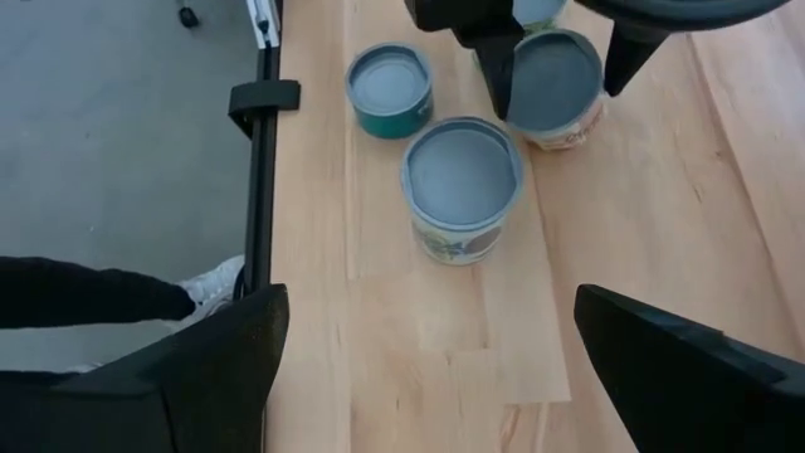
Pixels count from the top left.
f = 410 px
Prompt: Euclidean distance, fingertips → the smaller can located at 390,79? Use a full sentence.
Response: The distance from the fingertips to the smaller can located at 390,79 is 23.4 cm.

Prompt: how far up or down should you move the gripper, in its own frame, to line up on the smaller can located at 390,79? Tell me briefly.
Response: The gripper should go 5.3 cm up.

